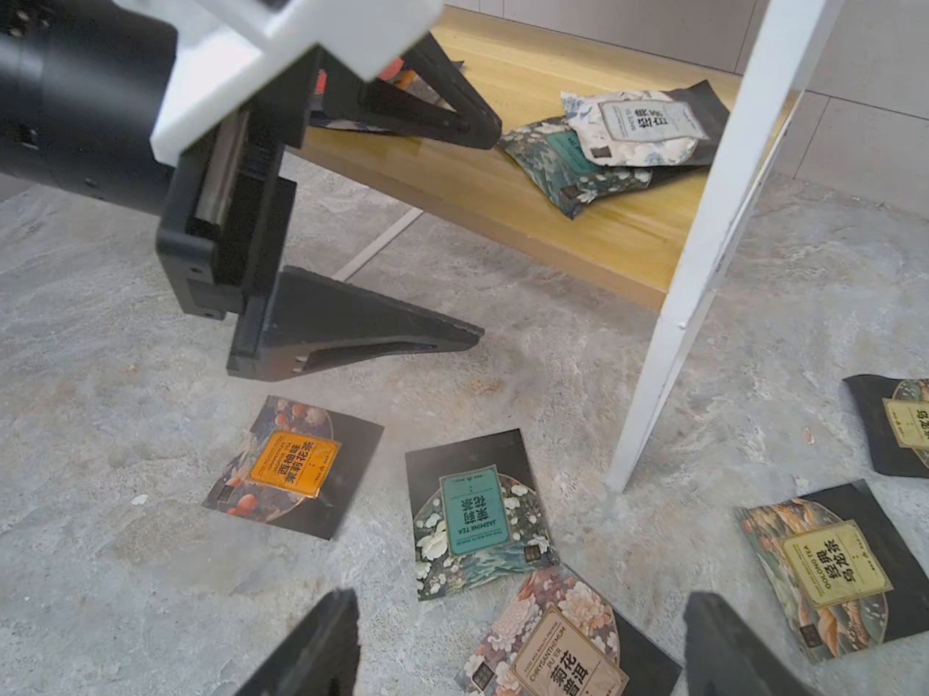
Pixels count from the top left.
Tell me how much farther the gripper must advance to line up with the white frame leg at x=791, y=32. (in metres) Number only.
0.076
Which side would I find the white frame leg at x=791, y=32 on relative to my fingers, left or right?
right
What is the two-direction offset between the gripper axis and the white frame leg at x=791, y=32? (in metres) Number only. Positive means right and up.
[0.066, 0.095]
